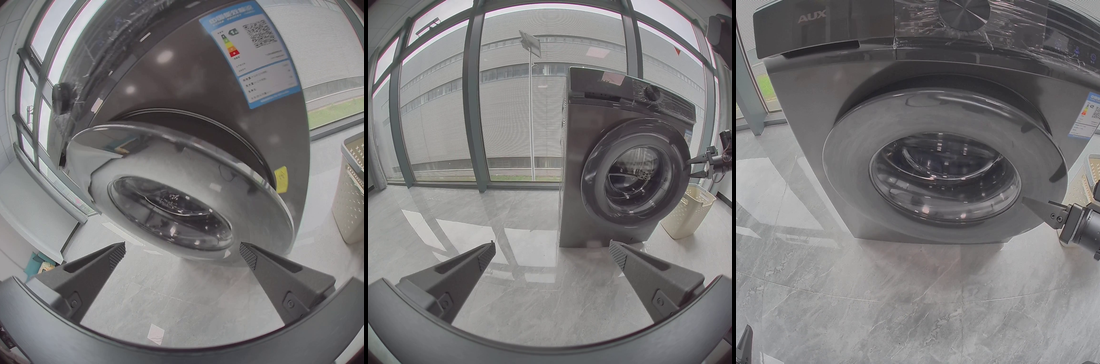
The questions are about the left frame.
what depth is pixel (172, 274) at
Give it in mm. about 612 mm
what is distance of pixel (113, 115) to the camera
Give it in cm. about 15.3 cm
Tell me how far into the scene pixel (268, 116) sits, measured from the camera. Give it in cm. about 11.1 cm
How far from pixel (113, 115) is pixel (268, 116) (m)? about 0.206 m
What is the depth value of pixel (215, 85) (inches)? about 4.2 in
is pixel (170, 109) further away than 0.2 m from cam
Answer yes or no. no
